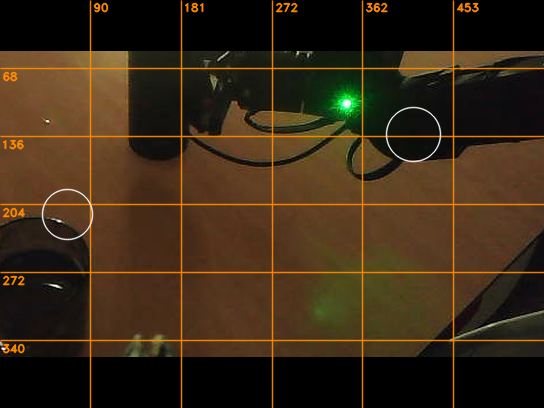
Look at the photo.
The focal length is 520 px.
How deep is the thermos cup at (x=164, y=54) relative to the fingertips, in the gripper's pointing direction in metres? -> approximately 0.381 meters
